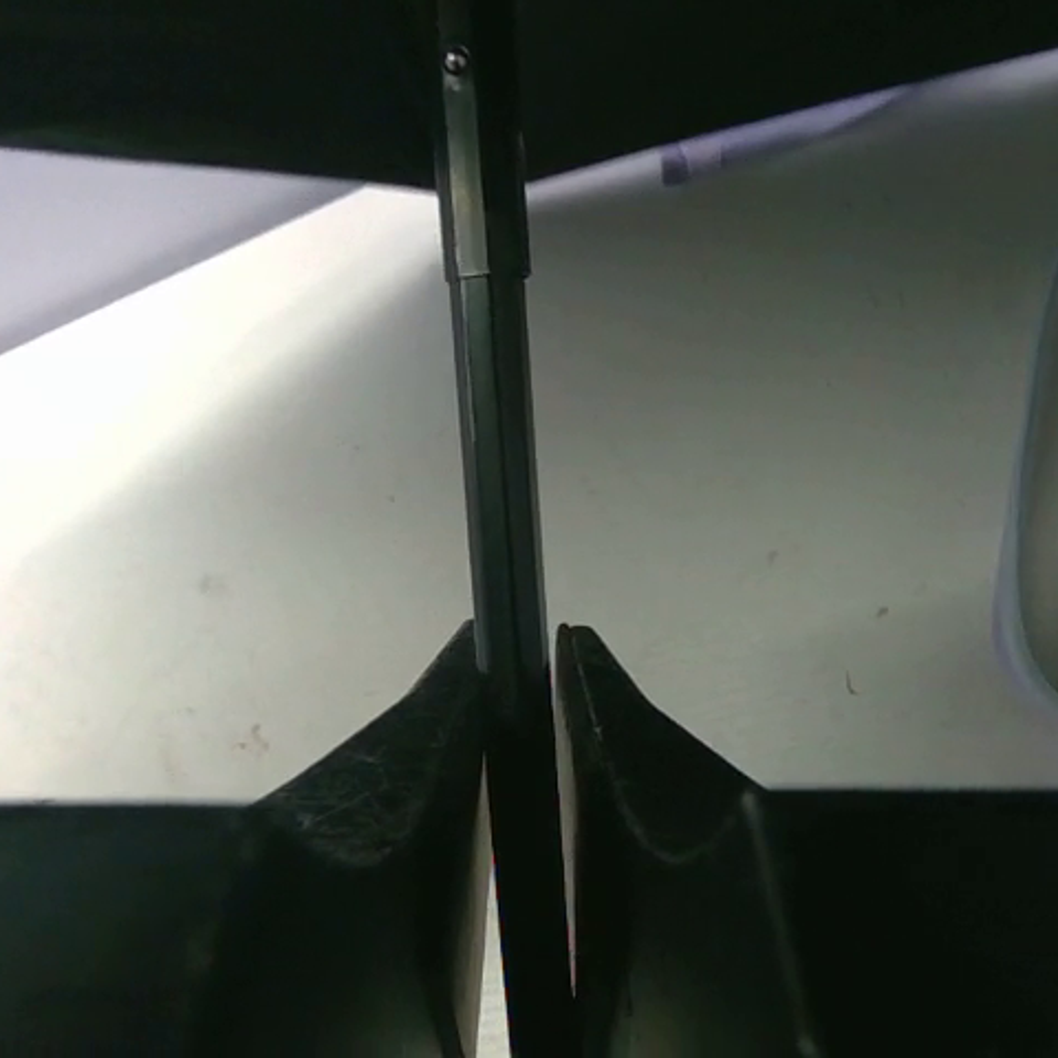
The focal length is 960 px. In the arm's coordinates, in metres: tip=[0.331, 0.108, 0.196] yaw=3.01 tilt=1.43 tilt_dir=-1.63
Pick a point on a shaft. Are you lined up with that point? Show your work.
Shaft: at (490, 397)
Where the gripper would land if lowered vertically: (796, 875)
Error right in the picture ≈ 0.019 m (measured parallel to the ground, though from here the point appears left of the landing spot)
Error up in the picture ≈ 0.007 m
Picture right, in the arm's axes = (cos(yaw), sin(yaw)) = (cos(3.01), sin(3.01)) = (-0.991, 0.131)
Picture up, in the arm's axes = (-sin(yaw), cos(yaw)) = (-0.131, -0.991)
Move = error right * picture right + error up * picture up = 0.019 * (-0.991, 0.131) + 0.007 * (-0.131, -0.991) = (-0.020, -0.004) m
New position = tip + move = (0.331, 0.108) + (-0.020, -0.004) = (0.311, 0.104) m
Length of the move = sqrt((-0.020)^2 + (-0.004)^2) = 0.02040 m
Lined up (within 0.02 m)? 0.02040 >= 0.02, so no
